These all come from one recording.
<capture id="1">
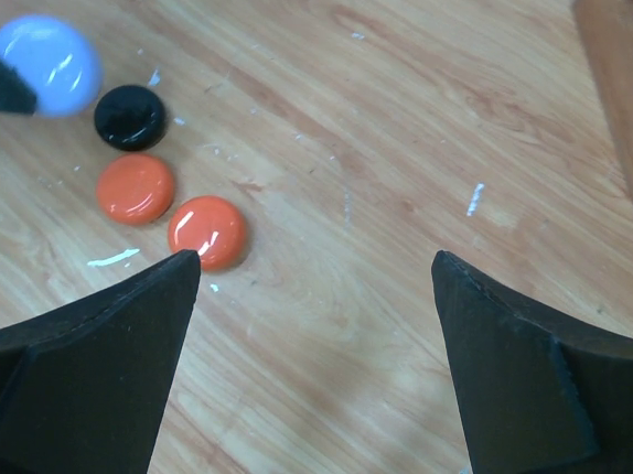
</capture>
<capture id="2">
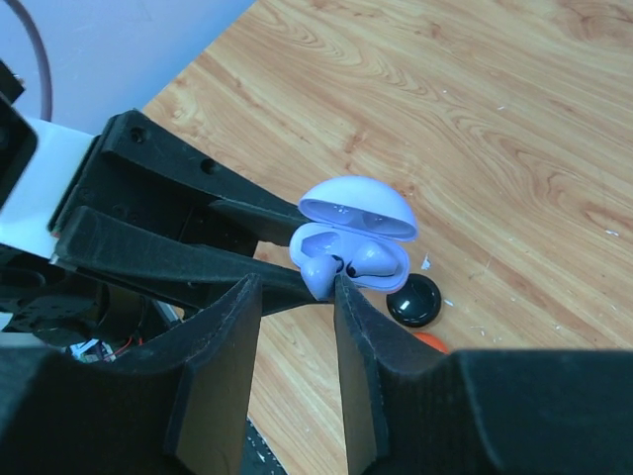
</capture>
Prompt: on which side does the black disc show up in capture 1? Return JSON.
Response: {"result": "left"}

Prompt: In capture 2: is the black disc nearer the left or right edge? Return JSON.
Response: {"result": "right"}

